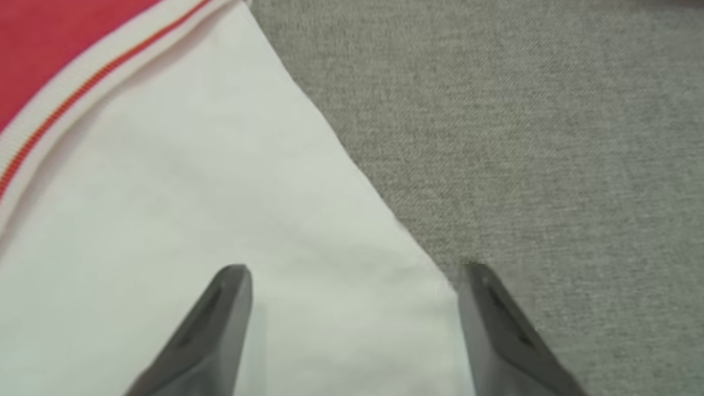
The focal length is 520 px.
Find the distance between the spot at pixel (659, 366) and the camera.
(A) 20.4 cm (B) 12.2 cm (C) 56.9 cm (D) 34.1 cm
B

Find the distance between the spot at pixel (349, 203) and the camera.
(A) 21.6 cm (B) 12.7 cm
B

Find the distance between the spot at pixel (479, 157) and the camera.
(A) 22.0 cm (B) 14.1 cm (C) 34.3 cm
B

